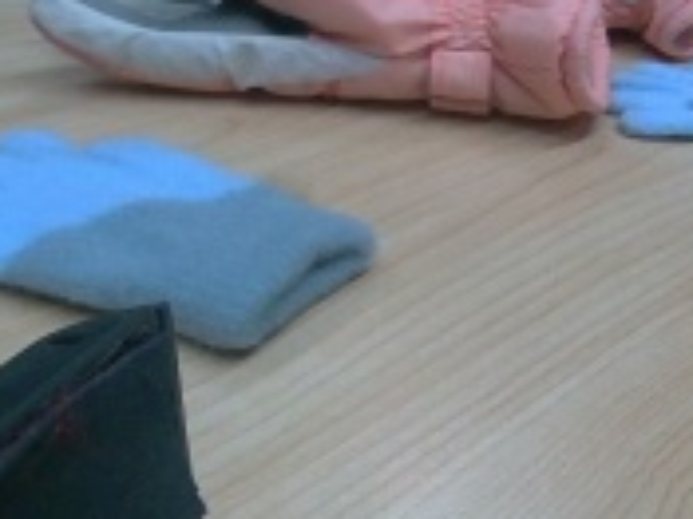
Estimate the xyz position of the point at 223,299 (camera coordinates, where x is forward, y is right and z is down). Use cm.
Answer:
(20.5, -2.7, 0.9)

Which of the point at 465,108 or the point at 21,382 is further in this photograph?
the point at 465,108

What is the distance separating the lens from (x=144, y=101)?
0.335 metres

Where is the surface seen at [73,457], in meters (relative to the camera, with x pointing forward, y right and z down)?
(0.076, -0.022, 0.017)

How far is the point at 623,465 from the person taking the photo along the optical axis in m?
0.173

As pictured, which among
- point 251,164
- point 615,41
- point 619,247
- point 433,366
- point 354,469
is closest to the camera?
point 354,469

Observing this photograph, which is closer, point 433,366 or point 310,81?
point 433,366

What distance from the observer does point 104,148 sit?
282mm

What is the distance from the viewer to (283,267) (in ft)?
0.701

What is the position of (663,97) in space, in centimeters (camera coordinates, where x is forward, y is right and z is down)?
(32.9, 12.6, -6.5)

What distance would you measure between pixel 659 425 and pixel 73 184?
17.1 cm

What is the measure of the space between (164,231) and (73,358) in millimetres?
149

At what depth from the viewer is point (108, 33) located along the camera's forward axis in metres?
0.321

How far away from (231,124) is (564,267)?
0.444ft

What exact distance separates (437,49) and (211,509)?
0.194 meters

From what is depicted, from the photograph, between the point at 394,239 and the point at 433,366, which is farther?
the point at 394,239

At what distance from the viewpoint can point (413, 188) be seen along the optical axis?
278mm

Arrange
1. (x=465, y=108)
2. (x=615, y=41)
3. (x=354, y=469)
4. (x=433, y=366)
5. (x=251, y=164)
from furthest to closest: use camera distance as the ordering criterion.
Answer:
(x=615, y=41) > (x=465, y=108) > (x=251, y=164) > (x=433, y=366) > (x=354, y=469)

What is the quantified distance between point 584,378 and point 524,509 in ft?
0.146

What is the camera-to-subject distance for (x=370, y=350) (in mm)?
207

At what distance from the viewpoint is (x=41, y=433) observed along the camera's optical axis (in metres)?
0.073

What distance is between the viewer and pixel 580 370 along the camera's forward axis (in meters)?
0.200
